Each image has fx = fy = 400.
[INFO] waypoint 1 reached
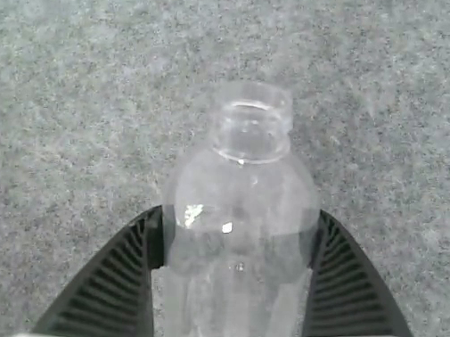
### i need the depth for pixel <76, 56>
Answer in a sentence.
The depth is 0.251 metres.

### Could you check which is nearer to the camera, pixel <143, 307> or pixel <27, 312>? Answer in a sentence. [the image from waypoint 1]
Pixel <143, 307> is closer to the camera.

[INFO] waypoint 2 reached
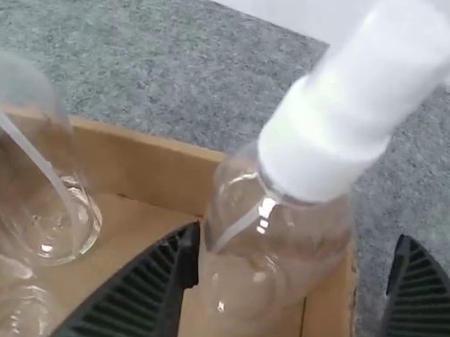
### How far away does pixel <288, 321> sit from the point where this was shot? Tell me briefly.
About 0.181 metres from the camera.

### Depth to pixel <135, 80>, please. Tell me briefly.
Looks like 0.251 metres.

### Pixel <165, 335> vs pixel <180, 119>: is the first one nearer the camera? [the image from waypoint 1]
Yes

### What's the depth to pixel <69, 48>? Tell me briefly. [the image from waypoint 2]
0.260 metres or so.

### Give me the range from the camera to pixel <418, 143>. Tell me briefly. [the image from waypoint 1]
Close to 0.221 metres.

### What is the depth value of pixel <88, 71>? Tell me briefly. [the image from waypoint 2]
0.251 metres, roughly.

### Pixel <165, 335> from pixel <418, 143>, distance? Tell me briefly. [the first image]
Around 0.166 metres, point to point.

